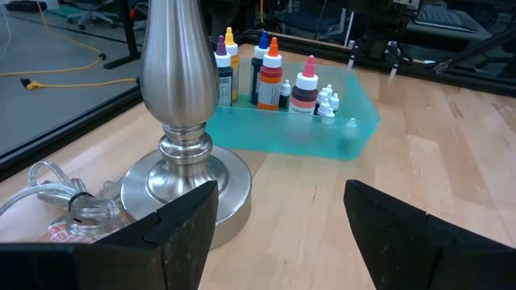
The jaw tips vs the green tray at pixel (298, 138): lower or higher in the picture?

Lower

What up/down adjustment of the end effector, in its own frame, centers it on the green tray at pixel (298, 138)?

Down 0.051 metres

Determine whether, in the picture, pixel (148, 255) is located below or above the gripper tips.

Below

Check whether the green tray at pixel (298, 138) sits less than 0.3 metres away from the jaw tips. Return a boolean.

True

